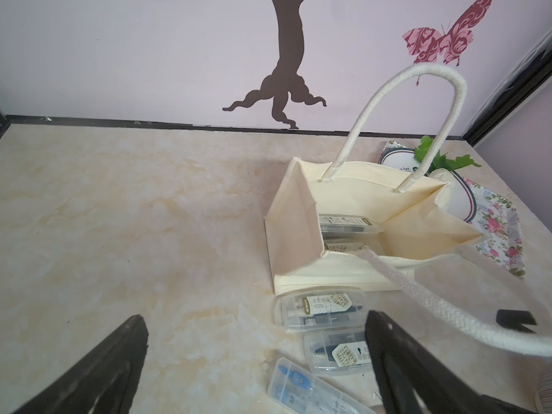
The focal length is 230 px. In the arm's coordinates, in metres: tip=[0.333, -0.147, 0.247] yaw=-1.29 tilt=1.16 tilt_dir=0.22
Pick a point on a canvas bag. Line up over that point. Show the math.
Canvas bag: at (401, 199)
Spot straight below the gripper: (225, 375)
Error right in the picture ≈ 0.241 m
Error up in the picture ≈ 0.197 m
Picture right, in the arm's axes = (cos(yaw), sin(yaw)) = (cos(-1.29), sin(-1.29)) = (0.277, -0.961)
Picture up, in the arm's axes = (-sin(yaw), cos(yaw)) = (0.961, 0.277)
Move = error right × picture right + error up × picture up = 0.241 × (0.277, -0.961) + 0.197 × (0.961, 0.277) = (0.256, -0.177) m
New position = tip + move = (0.333, -0.147) + (0.256, -0.177) = (0.589, -0.324) m
Length of the move = √(0.256² + (-0.177)²) = 0.311 m
Lined up before moving (within 0.02 m)? 0.311 ≥ 0.02, so no
